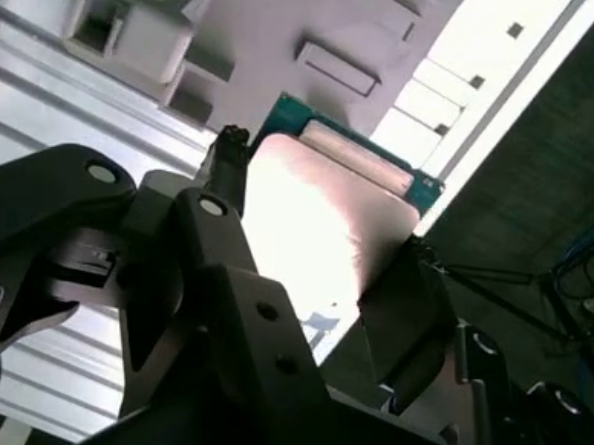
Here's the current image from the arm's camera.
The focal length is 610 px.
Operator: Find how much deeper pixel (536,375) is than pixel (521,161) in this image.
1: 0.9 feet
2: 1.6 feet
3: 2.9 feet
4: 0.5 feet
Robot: 1
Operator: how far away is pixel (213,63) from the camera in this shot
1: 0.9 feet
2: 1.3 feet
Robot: 2
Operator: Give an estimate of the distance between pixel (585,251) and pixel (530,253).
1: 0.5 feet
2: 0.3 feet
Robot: 1
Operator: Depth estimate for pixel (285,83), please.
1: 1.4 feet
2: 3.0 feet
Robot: 1
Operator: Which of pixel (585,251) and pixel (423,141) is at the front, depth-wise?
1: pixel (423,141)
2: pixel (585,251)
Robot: 1
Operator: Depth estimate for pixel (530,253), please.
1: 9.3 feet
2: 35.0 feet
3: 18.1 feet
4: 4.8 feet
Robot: 4
